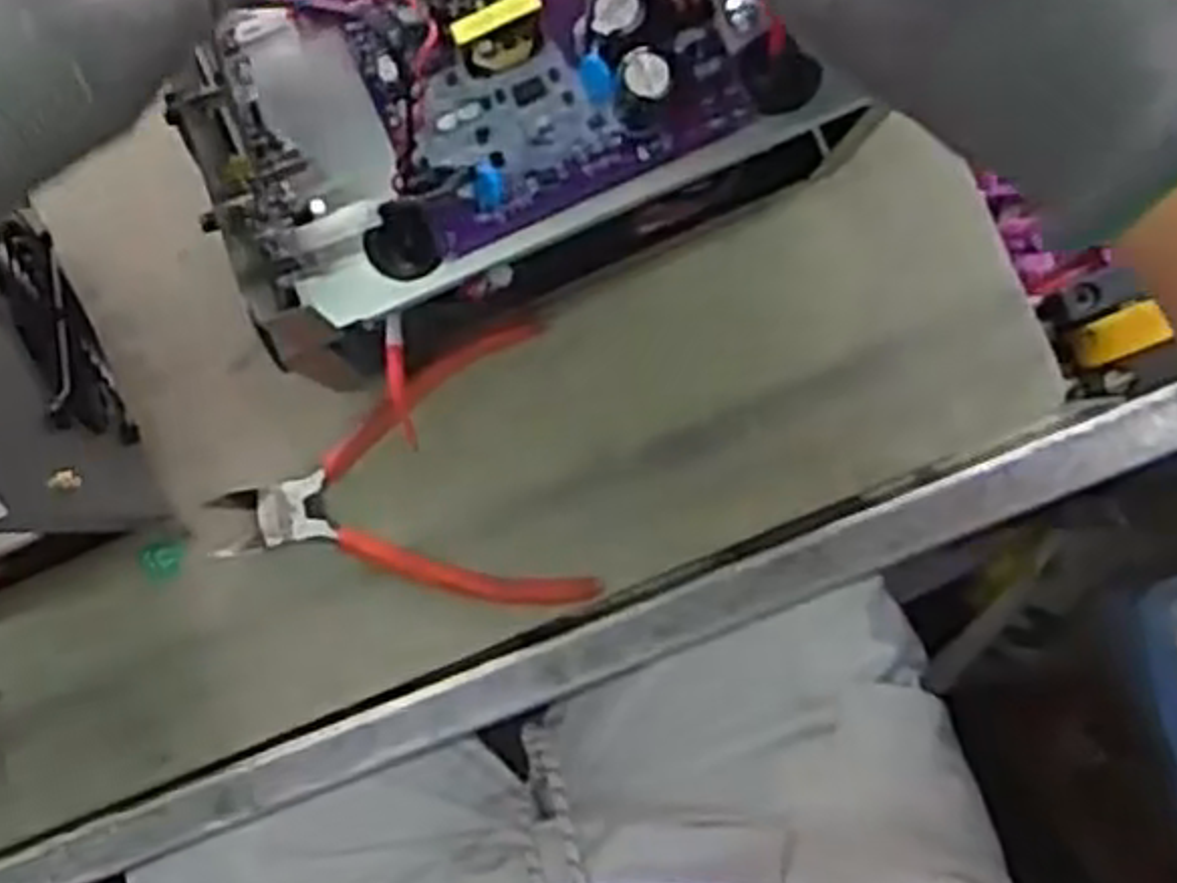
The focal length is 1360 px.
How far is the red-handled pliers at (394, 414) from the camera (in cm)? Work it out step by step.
Edge pixels: (209, 503), (602, 593)
Actual span across the view ≈ 15.8 cm
Span in the image = √((602 − 209)² + (593 − 503)²) = 403 px
Distance = focal length × actual span ÷ span in the image = 1360 × 15.8 ÷ 403 = 53.3 cm
